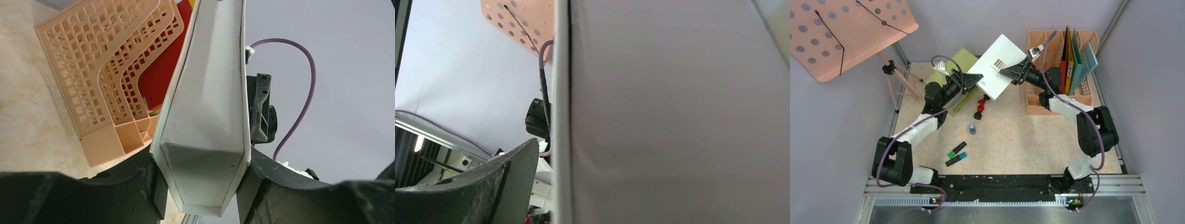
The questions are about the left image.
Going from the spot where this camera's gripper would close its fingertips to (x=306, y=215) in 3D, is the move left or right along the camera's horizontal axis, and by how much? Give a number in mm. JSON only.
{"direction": "right", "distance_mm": 25}

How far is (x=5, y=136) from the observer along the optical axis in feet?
0.98

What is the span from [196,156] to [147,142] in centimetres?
53.3

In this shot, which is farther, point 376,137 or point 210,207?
point 376,137

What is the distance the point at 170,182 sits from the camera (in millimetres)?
120

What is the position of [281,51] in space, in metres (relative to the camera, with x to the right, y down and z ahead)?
(0.306, -0.230, 0.765)

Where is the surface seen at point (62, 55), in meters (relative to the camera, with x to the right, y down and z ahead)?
(-0.288, -0.118, 0.414)

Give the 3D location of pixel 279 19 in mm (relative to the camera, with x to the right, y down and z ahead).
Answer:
(298, -349, 755)

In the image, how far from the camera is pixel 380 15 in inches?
27.31

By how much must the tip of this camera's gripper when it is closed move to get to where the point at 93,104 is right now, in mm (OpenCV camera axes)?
(-220, -33, 260)

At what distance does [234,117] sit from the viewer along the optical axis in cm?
9.8

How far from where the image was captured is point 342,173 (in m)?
0.76

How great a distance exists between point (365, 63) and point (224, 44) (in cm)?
82.9

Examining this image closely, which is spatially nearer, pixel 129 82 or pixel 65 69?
pixel 65 69

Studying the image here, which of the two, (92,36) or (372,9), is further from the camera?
(372,9)

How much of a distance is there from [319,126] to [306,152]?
10.9 cm

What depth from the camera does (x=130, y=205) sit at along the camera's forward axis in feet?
0.21

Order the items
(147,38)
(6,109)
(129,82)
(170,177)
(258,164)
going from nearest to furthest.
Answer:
1. (258,164)
2. (170,177)
3. (6,109)
4. (147,38)
5. (129,82)

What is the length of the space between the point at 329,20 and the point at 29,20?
2.928 feet

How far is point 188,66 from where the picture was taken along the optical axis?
117mm

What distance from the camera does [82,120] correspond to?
41.6cm

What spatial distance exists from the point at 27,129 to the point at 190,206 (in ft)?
1.10

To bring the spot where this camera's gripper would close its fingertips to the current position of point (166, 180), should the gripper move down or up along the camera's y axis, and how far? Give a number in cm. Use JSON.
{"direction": "down", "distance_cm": 1.9}

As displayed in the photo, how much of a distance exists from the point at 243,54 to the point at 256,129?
26.1cm

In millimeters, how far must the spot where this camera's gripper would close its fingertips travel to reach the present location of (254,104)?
214

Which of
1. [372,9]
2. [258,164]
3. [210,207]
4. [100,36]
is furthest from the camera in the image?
[372,9]

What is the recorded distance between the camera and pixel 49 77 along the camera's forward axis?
1.337ft
